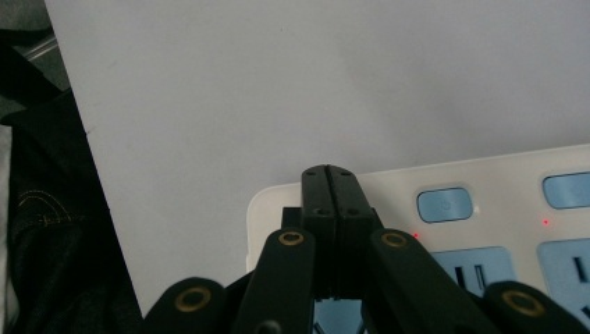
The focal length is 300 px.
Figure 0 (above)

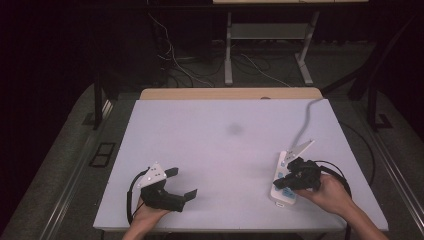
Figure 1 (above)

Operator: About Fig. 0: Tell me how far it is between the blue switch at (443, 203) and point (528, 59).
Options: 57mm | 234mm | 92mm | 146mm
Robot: 92mm
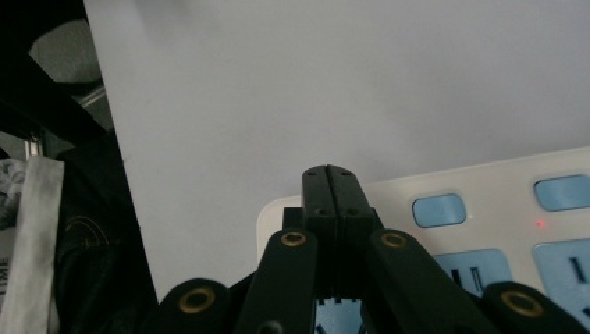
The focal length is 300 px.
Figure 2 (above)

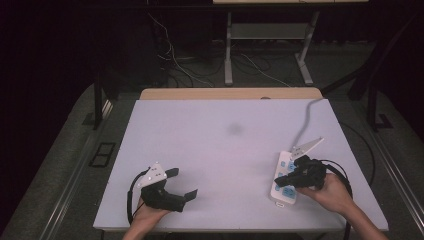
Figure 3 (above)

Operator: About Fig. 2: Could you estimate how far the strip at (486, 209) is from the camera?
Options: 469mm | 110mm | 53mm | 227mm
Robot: 110mm
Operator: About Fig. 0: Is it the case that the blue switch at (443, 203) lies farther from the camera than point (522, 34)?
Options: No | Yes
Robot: No
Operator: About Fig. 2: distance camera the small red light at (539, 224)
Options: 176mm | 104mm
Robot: 104mm
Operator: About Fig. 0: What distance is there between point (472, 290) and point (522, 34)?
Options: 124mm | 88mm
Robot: 124mm
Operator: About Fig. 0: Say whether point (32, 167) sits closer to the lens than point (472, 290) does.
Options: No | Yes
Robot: No
